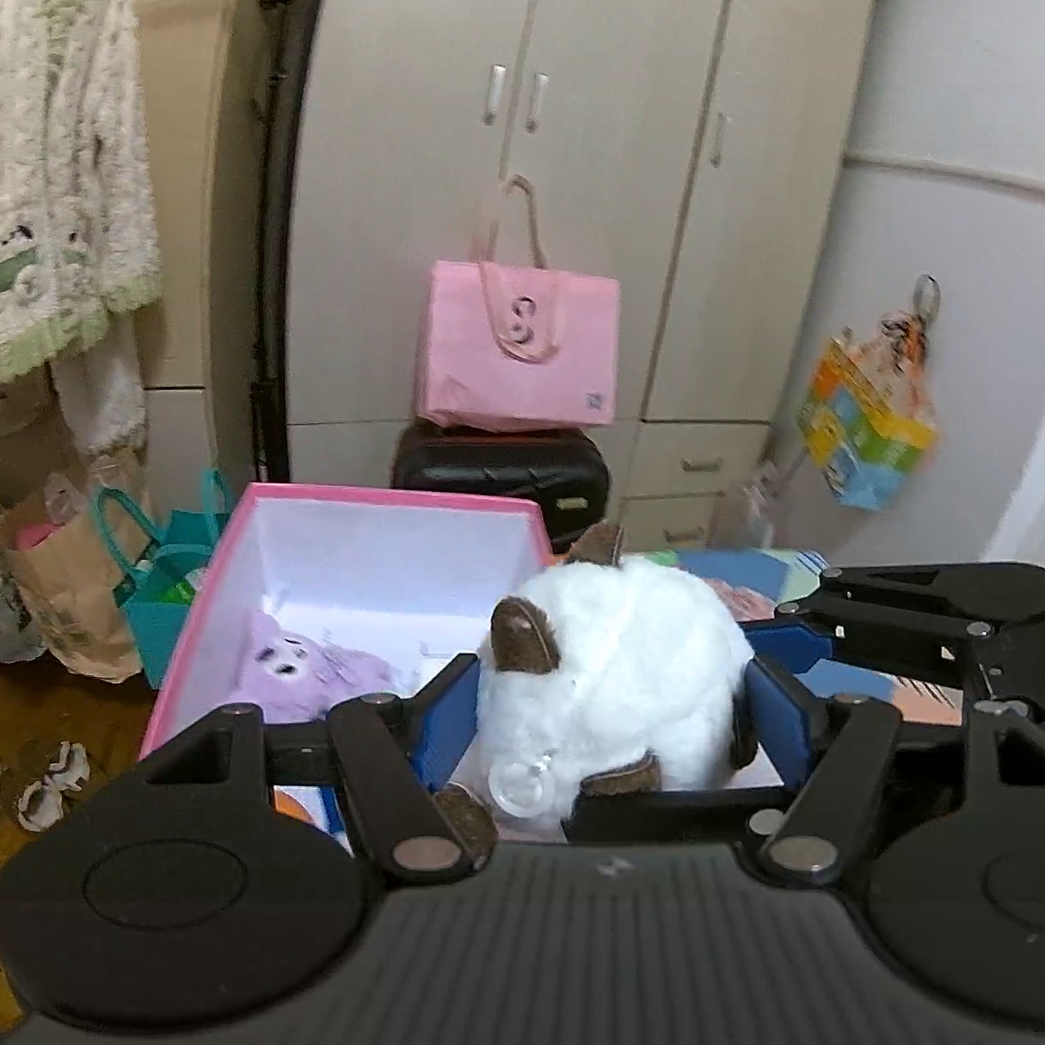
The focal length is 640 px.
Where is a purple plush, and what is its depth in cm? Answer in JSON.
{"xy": [291, 676], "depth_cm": 34.1}
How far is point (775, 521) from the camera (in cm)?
143.3
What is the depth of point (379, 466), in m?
1.126
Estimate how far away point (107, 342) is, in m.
0.814
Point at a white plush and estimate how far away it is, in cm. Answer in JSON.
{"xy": [654, 653], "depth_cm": 13.4}
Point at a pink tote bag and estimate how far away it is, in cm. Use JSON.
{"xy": [519, 346], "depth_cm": 99.2}
